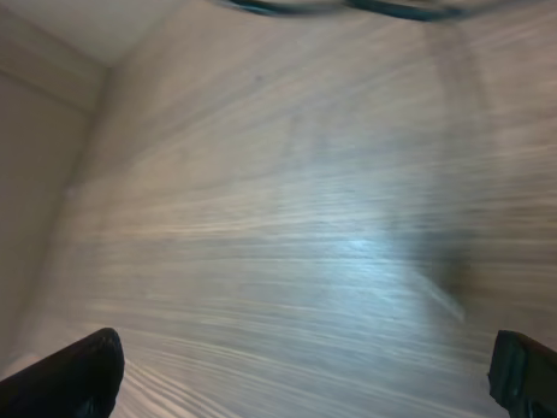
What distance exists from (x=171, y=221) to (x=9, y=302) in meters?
0.473

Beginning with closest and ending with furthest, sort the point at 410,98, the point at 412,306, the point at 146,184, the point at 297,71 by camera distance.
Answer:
the point at 412,306 → the point at 410,98 → the point at 297,71 → the point at 146,184

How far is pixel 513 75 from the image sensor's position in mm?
189

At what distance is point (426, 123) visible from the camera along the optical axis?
0.718 feet

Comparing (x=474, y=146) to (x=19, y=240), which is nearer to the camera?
(x=474, y=146)

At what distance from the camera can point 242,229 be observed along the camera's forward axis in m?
0.317

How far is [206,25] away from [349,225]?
15.65 inches

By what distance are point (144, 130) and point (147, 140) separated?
0.091 feet

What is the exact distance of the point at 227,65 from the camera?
430mm

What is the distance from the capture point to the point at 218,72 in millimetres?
442

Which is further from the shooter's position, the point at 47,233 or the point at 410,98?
the point at 47,233

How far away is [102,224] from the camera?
0.553 m

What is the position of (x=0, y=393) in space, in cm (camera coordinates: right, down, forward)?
(-4.4, 2.9, 6.6)

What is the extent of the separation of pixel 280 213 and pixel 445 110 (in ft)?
0.437

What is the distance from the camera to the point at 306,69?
1.058 ft

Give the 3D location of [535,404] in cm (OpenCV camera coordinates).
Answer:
(5.4, 4.1, 7.7)

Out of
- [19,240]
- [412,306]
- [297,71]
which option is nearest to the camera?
[412,306]

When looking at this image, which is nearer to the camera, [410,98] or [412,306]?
[412,306]

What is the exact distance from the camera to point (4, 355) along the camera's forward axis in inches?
27.21

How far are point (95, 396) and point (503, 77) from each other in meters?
0.217

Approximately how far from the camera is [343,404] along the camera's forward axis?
0.203m

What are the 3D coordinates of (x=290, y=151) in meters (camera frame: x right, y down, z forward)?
(0.010, -0.045, 0.303)

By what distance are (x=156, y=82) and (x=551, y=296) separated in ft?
1.852
